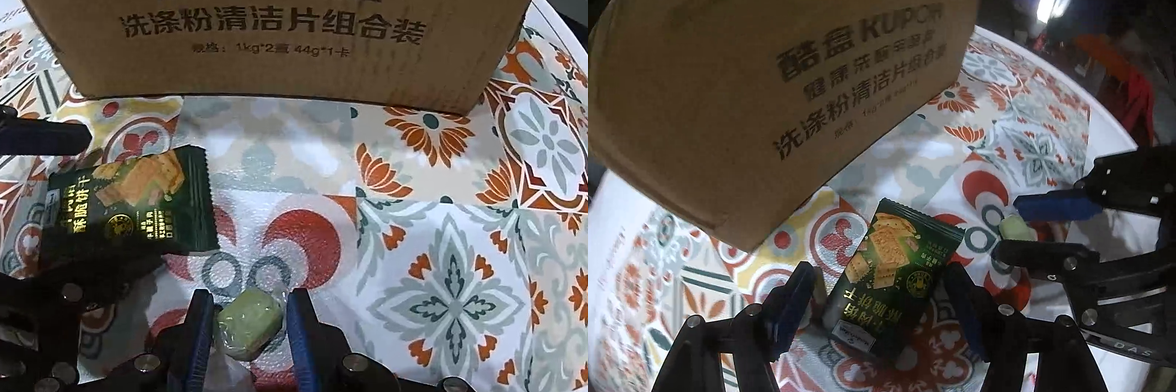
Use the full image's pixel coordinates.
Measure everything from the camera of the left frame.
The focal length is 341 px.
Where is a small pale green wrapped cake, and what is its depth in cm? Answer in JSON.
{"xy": [251, 321], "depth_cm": 11.8}
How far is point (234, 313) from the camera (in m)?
0.121
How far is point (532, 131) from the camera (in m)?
0.154
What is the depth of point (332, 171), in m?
0.154
